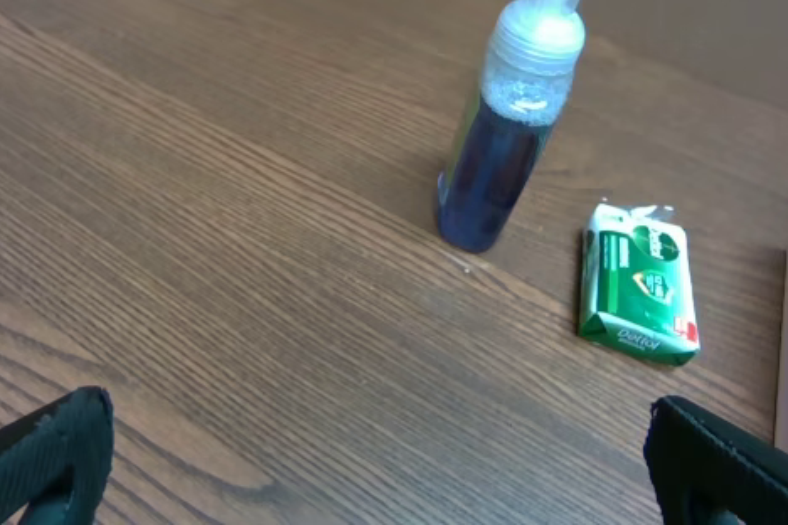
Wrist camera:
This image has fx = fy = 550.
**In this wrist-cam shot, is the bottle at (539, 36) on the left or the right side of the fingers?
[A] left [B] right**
[B]

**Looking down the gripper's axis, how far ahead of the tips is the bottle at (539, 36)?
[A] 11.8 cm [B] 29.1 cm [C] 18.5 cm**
[C]

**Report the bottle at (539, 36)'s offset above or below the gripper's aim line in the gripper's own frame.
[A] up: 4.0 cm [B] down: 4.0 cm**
[A]

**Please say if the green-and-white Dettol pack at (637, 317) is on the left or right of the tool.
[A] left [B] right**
[B]

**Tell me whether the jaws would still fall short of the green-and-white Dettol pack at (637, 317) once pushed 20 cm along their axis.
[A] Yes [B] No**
[B]

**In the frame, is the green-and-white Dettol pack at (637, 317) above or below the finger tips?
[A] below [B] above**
[B]

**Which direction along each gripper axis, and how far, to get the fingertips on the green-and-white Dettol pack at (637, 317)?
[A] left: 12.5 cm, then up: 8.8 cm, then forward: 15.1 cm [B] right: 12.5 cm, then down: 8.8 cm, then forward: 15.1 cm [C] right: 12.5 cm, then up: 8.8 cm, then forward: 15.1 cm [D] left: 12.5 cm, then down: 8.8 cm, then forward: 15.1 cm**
[B]

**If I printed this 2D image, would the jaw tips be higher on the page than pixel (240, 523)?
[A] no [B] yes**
[B]

